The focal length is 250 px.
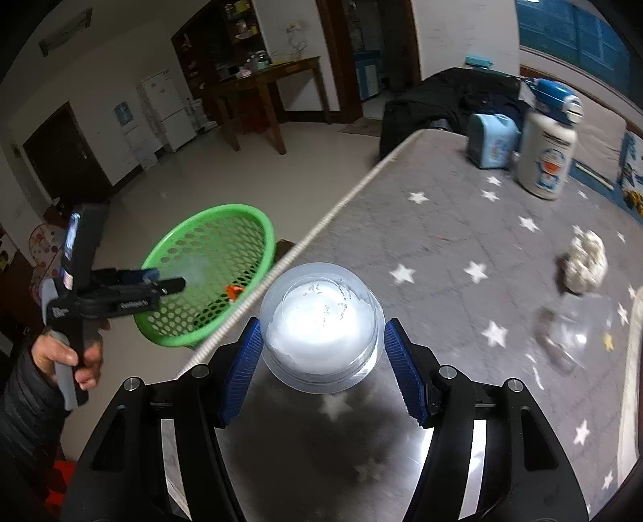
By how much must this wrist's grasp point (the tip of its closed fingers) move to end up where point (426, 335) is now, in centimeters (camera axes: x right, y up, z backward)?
(8.4, -2.6, -5.7)

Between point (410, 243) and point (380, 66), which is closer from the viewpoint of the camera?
point (410, 243)

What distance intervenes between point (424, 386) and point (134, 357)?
4.885ft

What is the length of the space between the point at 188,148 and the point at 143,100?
127.1 centimetres

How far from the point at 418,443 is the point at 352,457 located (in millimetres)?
48

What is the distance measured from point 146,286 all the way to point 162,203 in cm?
240.1

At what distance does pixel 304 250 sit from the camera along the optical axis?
0.276 m

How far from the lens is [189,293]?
45.8cm

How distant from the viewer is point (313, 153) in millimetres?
1894

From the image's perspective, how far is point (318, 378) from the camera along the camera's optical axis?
10.6cm

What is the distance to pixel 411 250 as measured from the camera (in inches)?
9.66

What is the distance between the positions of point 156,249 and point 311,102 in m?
2.541

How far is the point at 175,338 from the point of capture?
256mm

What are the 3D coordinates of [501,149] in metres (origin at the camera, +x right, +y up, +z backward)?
(0.276, 0.171, -0.283)

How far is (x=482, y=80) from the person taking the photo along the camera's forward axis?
0.927 metres

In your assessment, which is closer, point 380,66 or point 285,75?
point 285,75

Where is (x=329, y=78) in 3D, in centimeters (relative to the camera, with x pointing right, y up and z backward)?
(5.4, 174.4, -192.2)

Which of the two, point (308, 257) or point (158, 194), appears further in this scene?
point (158, 194)

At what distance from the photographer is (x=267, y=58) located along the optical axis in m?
1.828

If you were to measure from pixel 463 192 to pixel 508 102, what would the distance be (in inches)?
49.76

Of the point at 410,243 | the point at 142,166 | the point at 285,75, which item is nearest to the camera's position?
the point at 410,243

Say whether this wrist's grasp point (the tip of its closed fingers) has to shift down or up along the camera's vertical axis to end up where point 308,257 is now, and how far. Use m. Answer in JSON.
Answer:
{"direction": "up", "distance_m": 0.039}

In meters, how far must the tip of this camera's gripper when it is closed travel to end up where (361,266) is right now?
0.125

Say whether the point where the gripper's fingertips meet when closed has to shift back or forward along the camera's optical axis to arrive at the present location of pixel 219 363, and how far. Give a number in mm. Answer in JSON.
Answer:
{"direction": "back", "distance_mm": 53}

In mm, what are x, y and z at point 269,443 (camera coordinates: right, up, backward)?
(-43, -143, -151)

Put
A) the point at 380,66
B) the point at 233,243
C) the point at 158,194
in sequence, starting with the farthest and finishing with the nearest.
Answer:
the point at 380,66
the point at 158,194
the point at 233,243

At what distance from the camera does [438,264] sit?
227 millimetres
